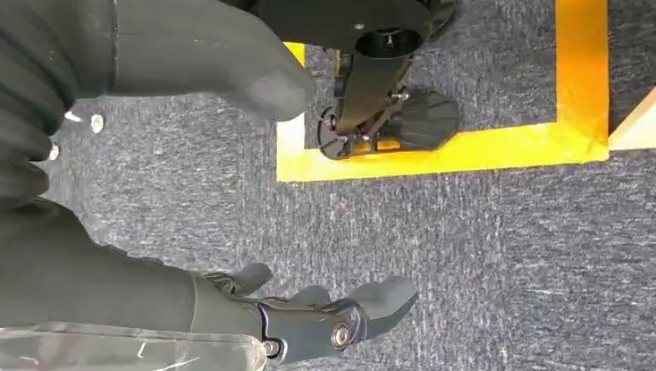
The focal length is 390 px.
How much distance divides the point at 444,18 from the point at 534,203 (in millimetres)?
314

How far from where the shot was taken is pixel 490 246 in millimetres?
570

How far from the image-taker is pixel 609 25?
21.21 inches

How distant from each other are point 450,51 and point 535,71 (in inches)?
5.00

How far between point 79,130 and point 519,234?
3.543 feet

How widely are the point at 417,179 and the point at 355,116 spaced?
19.0 centimetres

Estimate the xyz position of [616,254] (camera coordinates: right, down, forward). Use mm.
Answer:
(372, 89, 509)

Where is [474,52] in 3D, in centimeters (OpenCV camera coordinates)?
(22.5, -20.6, 60.8)

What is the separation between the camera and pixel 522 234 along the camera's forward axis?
21.83 inches

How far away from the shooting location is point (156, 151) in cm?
89.0

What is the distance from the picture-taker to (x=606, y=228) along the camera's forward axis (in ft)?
1.694

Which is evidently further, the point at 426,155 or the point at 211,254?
the point at 211,254

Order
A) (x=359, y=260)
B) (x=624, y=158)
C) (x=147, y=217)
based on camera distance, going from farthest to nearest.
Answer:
(x=147, y=217)
(x=359, y=260)
(x=624, y=158)

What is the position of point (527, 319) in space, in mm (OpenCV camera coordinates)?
(276, 186, 540)

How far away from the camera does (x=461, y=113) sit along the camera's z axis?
606mm

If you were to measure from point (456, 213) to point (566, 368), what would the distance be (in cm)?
24.7

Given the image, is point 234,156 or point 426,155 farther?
point 234,156

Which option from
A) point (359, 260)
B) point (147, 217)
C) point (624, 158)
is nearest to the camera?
point (624, 158)

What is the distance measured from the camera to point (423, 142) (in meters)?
0.612

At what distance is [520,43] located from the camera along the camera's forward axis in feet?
1.907

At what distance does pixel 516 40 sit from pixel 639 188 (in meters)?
0.261

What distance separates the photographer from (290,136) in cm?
73.3

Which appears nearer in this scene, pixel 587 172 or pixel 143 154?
pixel 587 172
